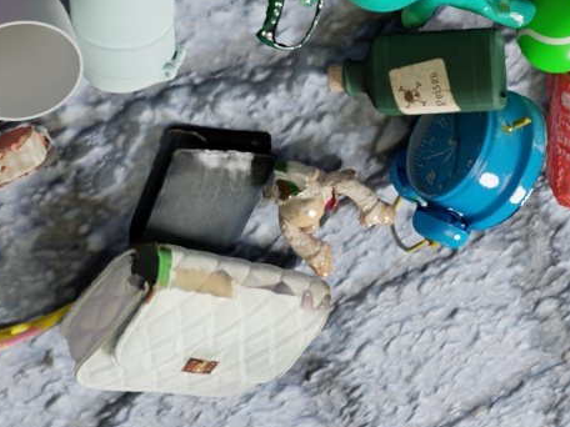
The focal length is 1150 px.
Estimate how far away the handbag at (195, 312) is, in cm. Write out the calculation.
Edges: (66, 313), (322, 329)
Real size ≈ 20.5 cm
Size in the image = √((322 - 66)² + (329 - 313)²) = 256 px
Depth = focal length · real size / size in the image = 1150 · 20.5 / 256 = 92.1 cm
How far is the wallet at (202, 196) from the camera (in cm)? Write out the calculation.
Edges: (130, 244), (270, 136)
Real size ≈ 13.7 cm
Size in the image = √((270 - 130)² + (244 - 136)²) = 177 px
Depth = focal length · real size / size in the image = 1150 · 13.7 / 177 = 89.0 cm
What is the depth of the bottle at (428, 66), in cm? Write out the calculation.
Edges: (328, 78), (505, 69)
Real size ≈ 13.3 cm
Size in the image = √((505 - 328)² + (78 - 69)²) = 177 px
Depth = focal length · real size / size in the image = 1150 · 13.3 / 177 = 86.4 cm
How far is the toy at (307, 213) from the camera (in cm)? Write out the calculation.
Edges: (265, 190), (332, 271)
Real size ≈ 8.3 cm
Size in the image = √((332 - 265)² + (271 - 190)²) = 105 px
Depth = focal length · real size / size in the image = 1150 · 8.3 / 105 = 90.9 cm
